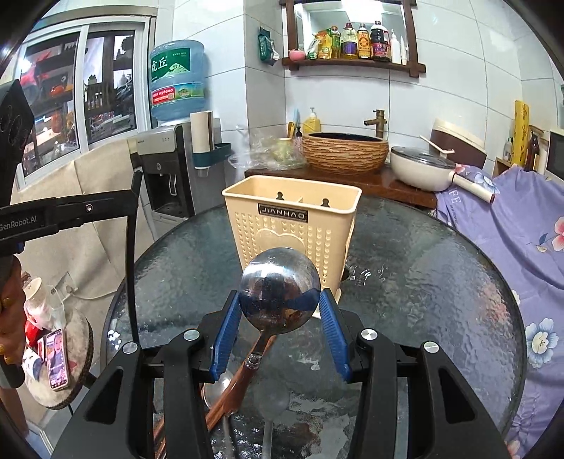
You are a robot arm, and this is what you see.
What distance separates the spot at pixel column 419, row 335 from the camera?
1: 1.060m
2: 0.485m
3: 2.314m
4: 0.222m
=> 4: 0.222m
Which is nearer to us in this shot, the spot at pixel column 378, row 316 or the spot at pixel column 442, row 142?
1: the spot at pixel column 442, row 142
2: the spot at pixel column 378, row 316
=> 2: the spot at pixel column 378, row 316
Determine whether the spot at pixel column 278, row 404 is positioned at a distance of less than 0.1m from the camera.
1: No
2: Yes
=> 1: No
